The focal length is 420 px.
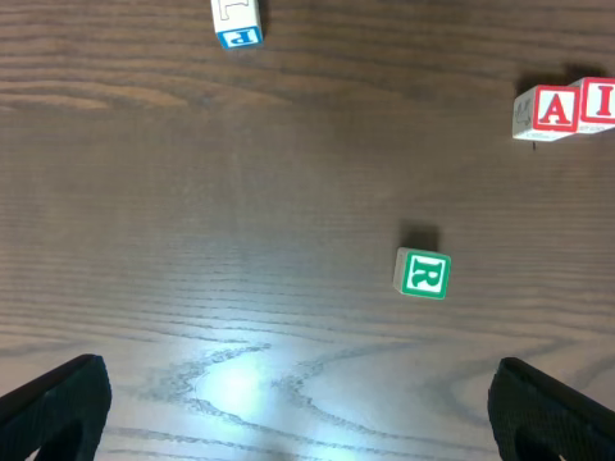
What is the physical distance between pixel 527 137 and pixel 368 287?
6.18 inches

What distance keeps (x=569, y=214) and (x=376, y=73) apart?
17.6 cm

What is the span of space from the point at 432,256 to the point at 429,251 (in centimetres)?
3.3

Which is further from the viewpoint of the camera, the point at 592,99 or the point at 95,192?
the point at 95,192

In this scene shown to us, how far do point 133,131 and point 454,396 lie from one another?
31.5 cm

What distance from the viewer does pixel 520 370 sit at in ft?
0.28

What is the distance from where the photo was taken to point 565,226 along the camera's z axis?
0.31 meters

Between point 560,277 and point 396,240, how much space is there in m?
0.12

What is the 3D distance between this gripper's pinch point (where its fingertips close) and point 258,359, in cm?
23.3

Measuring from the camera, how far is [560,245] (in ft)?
1.01

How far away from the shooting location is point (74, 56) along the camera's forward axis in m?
0.31

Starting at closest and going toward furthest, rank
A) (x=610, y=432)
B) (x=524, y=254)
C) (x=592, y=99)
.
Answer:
(x=610, y=432)
(x=592, y=99)
(x=524, y=254)

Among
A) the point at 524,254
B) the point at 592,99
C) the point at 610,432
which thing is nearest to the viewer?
the point at 610,432

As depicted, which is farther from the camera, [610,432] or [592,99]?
[592,99]

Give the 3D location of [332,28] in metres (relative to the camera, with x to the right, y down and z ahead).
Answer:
(0.018, -0.149, 0.307)

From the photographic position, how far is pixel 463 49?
1.004 ft

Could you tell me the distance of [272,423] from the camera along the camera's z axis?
31.8cm

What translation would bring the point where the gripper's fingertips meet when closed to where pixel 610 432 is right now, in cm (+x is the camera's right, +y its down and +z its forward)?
(4.9, -0.4, -3.2)

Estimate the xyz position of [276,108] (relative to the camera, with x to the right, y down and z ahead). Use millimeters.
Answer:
(-24, -91, 310)

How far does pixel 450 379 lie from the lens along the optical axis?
31.4 cm

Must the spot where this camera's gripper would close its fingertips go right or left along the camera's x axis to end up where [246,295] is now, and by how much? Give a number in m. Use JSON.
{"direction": "left", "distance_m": 0.043}

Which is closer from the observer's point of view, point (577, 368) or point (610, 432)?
point (610, 432)

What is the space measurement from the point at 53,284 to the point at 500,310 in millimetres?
343

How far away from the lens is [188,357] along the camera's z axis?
31.8 cm

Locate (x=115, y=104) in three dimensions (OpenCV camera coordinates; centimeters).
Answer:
(-14.6, -9.6, 31.2)

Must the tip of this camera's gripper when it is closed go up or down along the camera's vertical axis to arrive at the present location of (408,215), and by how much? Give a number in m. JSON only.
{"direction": "up", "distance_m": 0.045}

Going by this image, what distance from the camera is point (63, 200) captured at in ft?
1.03
